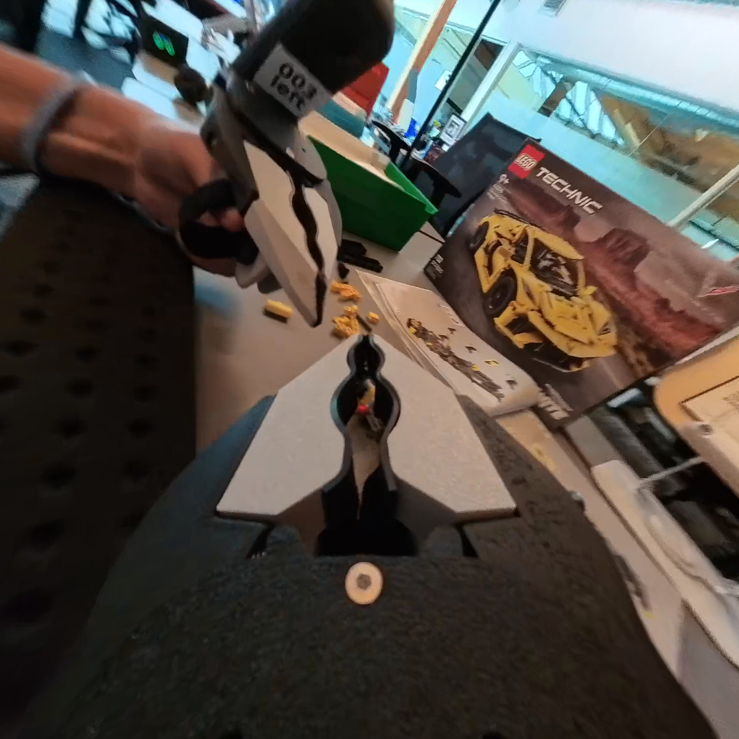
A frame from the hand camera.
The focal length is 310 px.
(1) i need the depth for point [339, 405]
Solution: Its depth is about 96 millimetres.
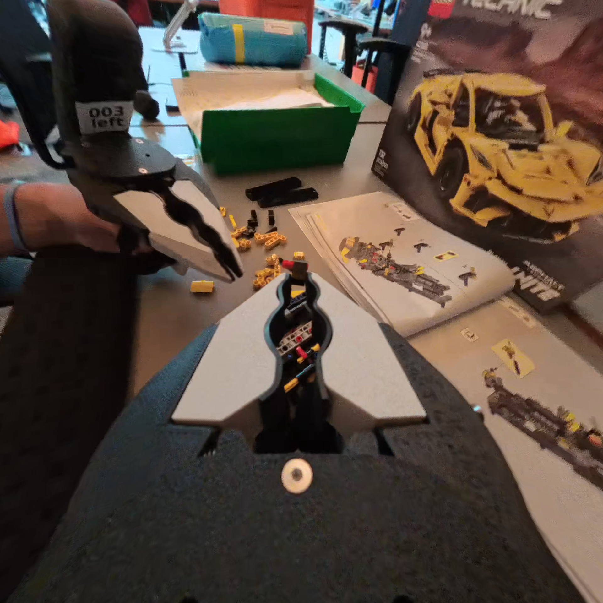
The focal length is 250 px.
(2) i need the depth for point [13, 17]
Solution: Its depth is about 867 millimetres.
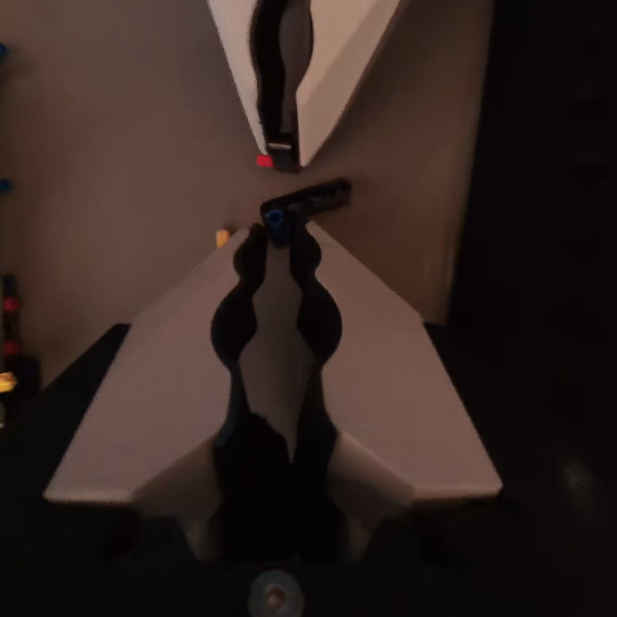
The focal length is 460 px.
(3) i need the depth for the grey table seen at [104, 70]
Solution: Its depth is about 177 millimetres.
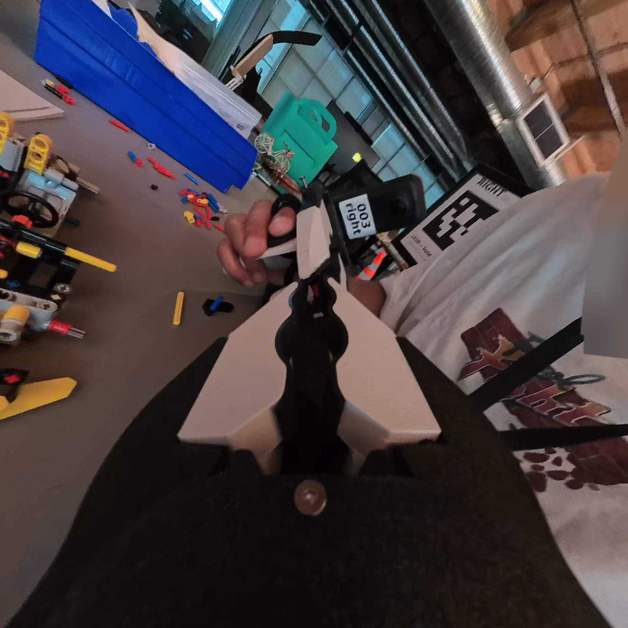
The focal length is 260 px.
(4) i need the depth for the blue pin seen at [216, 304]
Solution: Its depth is about 246 millimetres.
